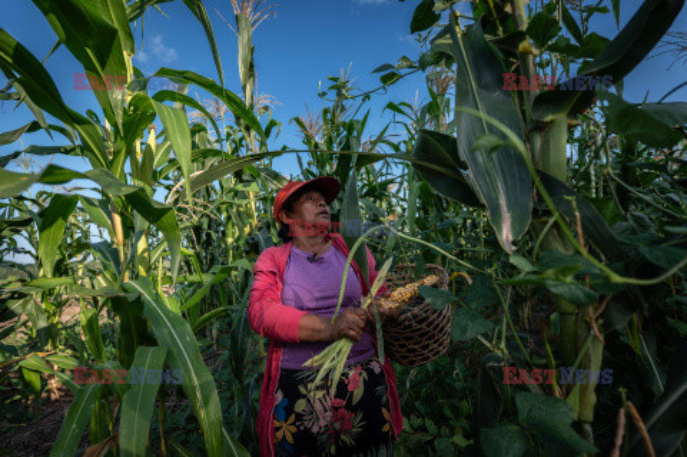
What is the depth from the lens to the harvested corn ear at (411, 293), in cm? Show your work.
Edge pixels: (383, 308), (435, 275)
Actual size across the view ≈ 17.2 cm
Size in pixels = √((435 − 383)² + (308 − 275)²) = 62 px
Focal length ≈ 330 px
Depth = focal length × actual size / size in pixels = 330 × 17.2 / 62 = 91.5 cm
